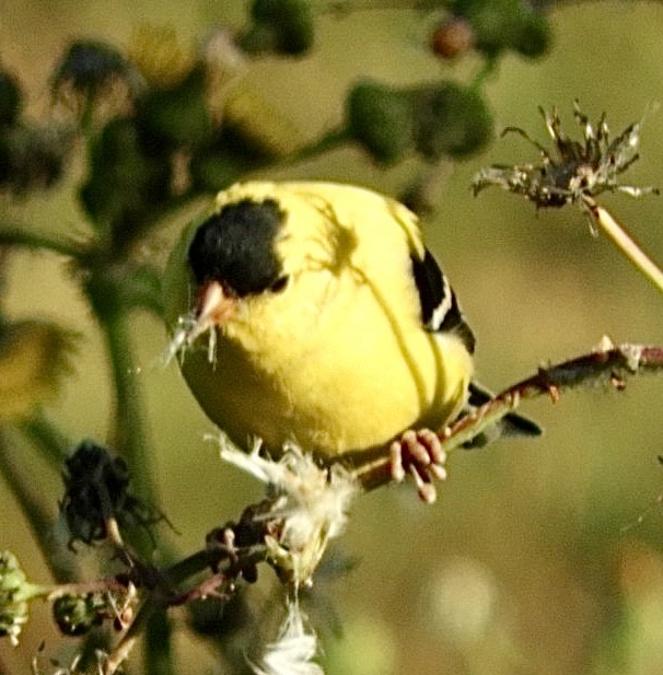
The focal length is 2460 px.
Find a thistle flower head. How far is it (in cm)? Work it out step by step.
Location: (569, 163)
Edge pixels: (473, 185), (637, 150)
Size in the image = √((637 - 473)² + (185 - 150)²) = 168 px
Real size ≈ 2.7 cm
Distance = focal length · real size / size in the image = 2460 · 2.7 / 168 = 39.5 cm
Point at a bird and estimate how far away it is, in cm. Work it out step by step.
Location: (322, 325)
Edge pixels: (190, 223), (535, 430)
Size in the image = √((535 - 190)² + (430 - 223)²) = 402 px
Real size ≈ 8.0 cm
Distance = focal length · real size / size in the image = 2460 · 8.0 / 402 = 49.0 cm
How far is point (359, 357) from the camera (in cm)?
48.8
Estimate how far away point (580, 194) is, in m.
0.389
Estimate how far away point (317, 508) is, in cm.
40.2
